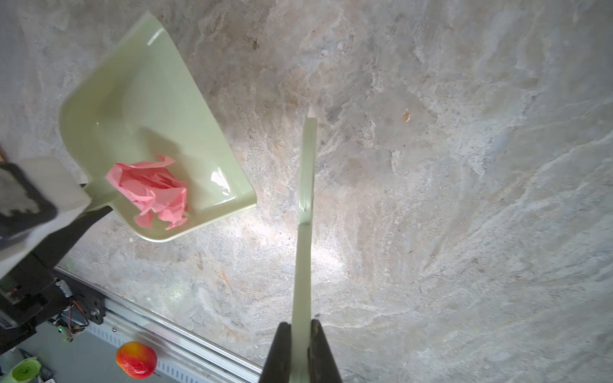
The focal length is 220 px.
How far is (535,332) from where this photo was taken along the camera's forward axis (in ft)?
0.84

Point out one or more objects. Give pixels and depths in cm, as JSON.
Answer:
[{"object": "single pale green dustpan", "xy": [141, 106], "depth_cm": 18.3}]

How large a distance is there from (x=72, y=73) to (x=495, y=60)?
0.52 meters

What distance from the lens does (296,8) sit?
24.0cm

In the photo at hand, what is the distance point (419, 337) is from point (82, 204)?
1.196 ft

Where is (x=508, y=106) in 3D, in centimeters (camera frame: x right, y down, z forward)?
(18.2, -7.1, 22.1)

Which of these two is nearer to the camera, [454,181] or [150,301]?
[454,181]

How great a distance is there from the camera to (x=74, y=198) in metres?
0.12

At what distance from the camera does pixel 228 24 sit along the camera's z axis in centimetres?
25.8

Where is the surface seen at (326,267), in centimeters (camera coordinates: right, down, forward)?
(2.6, 9.6, 29.4)

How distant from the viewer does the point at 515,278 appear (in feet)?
0.82

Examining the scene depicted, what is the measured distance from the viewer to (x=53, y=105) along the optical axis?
0.34m

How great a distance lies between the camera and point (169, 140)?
0.632 ft

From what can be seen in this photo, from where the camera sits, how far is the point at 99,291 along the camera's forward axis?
41.3 cm

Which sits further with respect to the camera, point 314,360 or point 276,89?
point 276,89

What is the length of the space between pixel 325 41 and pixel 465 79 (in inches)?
5.37

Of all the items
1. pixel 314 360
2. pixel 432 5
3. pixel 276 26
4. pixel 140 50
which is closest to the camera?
pixel 314 360

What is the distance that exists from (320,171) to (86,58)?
35.6cm
